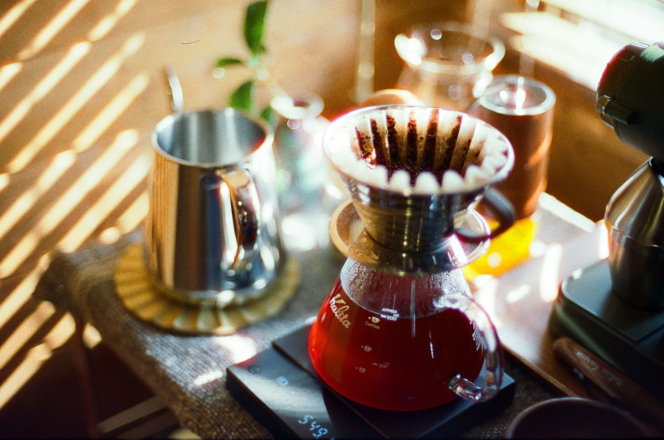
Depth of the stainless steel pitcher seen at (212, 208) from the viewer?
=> 67.5 cm
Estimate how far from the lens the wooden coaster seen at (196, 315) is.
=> 72.1 cm
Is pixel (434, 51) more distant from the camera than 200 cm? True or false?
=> false
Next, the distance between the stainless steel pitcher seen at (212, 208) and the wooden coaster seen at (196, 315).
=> 9.8 cm
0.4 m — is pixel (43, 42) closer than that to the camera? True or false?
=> false
